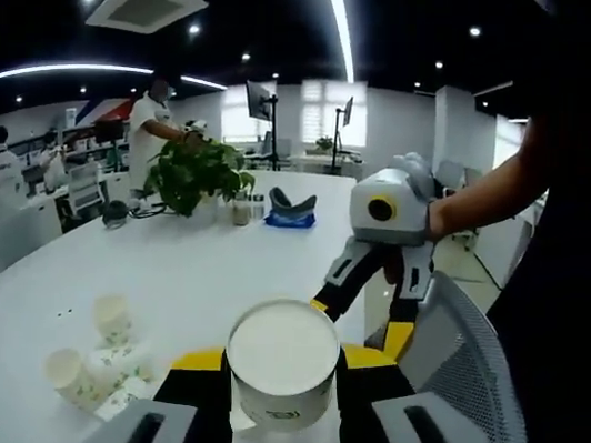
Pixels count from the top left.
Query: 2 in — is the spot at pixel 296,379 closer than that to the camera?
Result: no
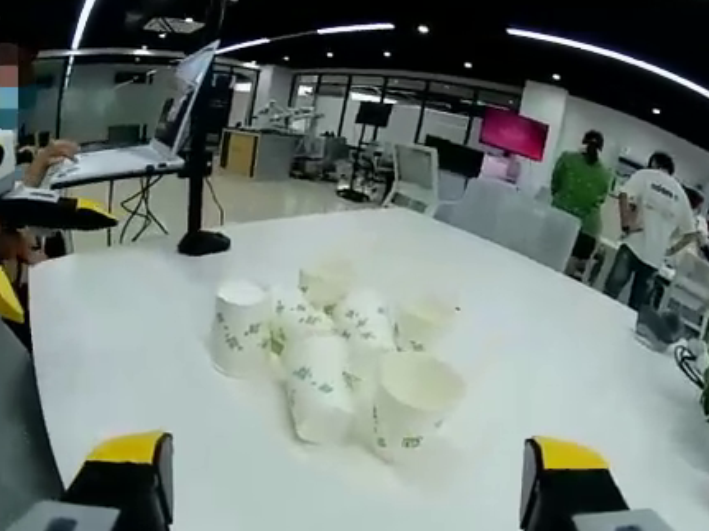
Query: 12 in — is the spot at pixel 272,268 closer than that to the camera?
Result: no
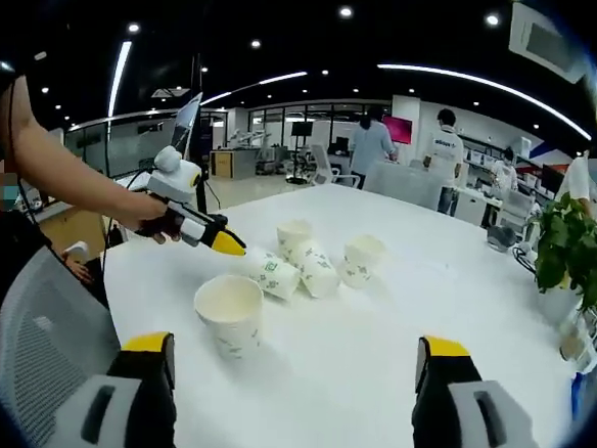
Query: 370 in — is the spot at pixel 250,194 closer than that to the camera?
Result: yes
